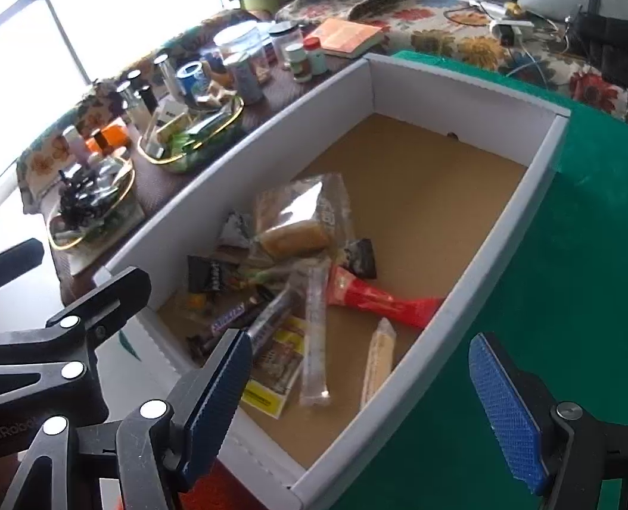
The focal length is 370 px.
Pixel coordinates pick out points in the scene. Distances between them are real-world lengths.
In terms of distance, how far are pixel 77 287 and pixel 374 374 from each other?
1.961 ft

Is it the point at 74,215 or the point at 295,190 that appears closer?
the point at 295,190

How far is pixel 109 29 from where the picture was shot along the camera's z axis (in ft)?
7.047

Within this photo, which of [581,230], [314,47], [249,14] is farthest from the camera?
[249,14]

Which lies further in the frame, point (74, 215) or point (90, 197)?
point (90, 197)

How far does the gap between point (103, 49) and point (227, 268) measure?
2885 mm

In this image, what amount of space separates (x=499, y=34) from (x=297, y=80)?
555mm

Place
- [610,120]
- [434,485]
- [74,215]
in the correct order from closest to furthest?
[434,485] < [610,120] < [74,215]

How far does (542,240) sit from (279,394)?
0.322 metres

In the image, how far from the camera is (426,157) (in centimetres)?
46.7

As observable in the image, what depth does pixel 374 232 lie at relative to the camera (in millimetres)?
414

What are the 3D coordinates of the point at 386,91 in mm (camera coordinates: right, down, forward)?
(105, -243, 505)

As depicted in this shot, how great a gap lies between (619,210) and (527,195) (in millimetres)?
209

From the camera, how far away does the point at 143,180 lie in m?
0.732

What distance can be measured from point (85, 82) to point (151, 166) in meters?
2.314

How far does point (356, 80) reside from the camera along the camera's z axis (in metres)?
0.489

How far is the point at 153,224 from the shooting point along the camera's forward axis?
37.5 centimetres

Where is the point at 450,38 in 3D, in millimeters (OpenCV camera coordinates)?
(357, -591, 831)

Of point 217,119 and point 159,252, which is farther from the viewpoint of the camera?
point 217,119

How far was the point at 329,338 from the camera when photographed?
34.8 centimetres

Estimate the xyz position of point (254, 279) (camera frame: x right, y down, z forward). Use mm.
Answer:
(-64, 27, 393)

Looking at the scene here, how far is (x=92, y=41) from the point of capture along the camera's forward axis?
2.104m

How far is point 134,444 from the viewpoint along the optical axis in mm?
68
